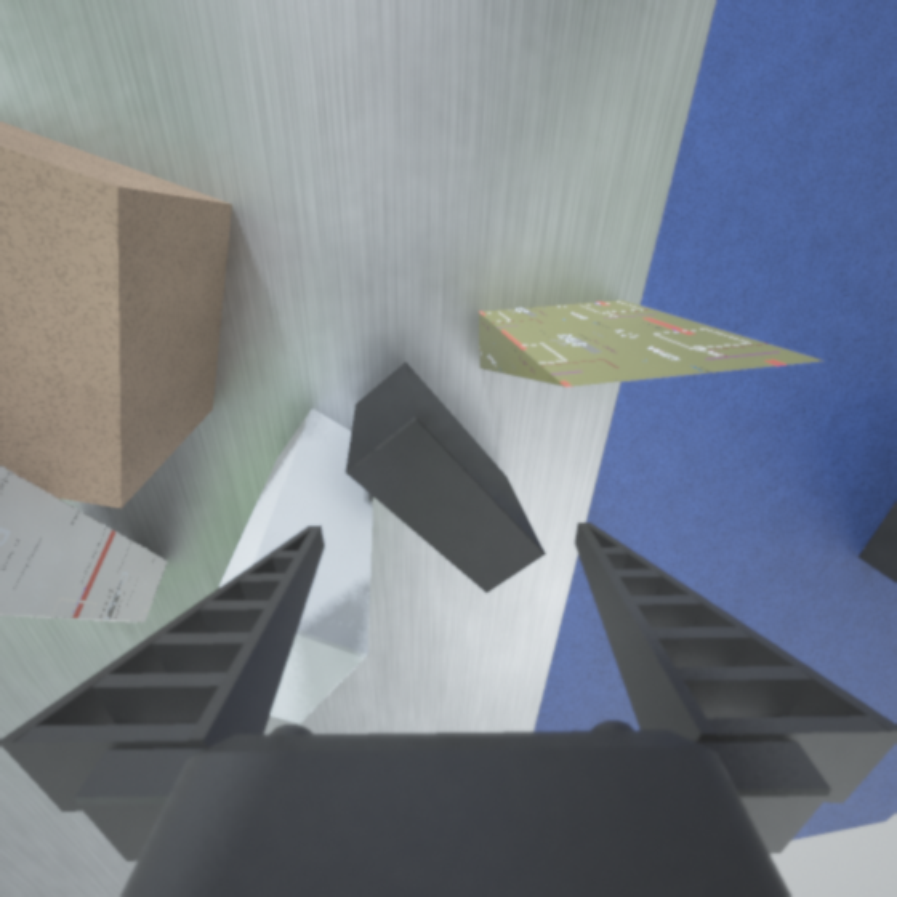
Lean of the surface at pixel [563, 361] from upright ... 0°
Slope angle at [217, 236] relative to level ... 90°
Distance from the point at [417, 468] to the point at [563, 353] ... 6.9 cm
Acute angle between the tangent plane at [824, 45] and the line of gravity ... 90°
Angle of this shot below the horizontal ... 60°
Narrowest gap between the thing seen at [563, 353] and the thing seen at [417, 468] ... 2.8 cm
